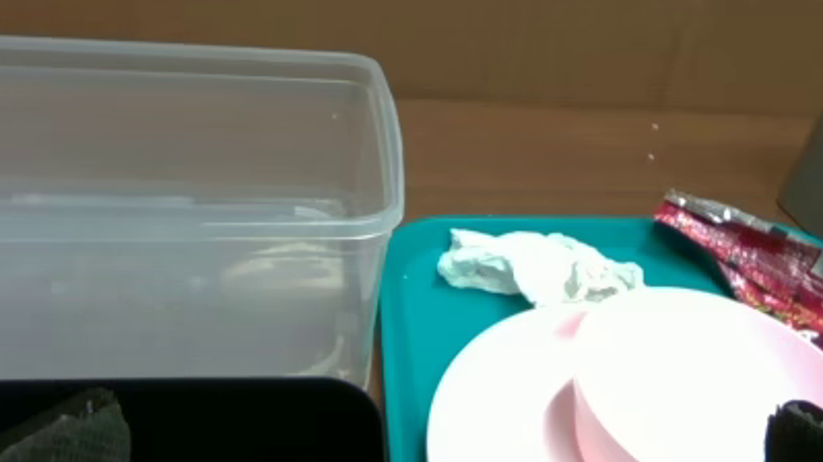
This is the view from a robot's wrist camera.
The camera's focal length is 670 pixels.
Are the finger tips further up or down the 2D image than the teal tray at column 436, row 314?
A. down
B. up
A.
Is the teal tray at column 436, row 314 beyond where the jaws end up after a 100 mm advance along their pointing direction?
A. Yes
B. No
A.
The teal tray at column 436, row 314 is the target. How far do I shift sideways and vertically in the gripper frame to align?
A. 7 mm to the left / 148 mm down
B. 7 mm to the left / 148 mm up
A.
